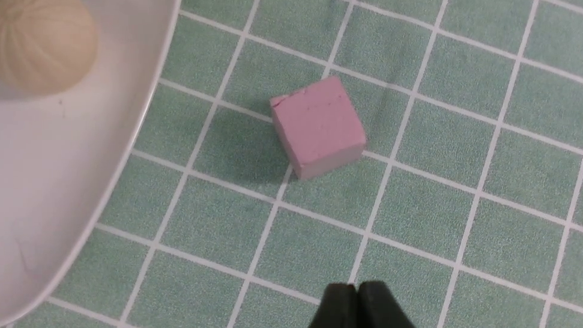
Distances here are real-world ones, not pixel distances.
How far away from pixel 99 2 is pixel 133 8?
18 mm

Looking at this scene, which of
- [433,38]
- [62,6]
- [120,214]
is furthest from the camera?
[433,38]

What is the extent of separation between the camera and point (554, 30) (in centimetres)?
30.8

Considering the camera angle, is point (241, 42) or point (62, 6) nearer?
point (62, 6)

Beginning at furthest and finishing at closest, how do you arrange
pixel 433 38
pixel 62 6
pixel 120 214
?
1. pixel 433 38
2. pixel 120 214
3. pixel 62 6

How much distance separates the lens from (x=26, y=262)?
0.265 m

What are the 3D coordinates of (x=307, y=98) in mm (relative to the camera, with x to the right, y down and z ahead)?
(8, -31, 261)

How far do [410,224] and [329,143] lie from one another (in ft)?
0.220

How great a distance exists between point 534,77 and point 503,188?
2.67 inches

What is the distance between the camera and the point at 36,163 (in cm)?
28.0

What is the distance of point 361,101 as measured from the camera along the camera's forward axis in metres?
0.300

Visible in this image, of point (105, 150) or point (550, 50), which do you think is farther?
point (550, 50)

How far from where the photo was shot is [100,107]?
0.293 m

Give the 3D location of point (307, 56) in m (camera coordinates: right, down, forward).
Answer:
(0.009, -0.060, 0.307)

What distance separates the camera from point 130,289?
277 millimetres

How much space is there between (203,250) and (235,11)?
135mm

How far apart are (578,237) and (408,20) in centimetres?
15.2

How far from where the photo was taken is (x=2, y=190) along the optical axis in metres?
0.277

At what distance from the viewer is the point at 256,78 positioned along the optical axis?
304 millimetres

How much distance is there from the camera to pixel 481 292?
273 mm

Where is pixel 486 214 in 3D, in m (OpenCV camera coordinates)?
(0.104, 0.027, 0.283)

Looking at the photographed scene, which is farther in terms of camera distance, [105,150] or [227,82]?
[227,82]

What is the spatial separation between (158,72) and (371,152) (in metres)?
0.117
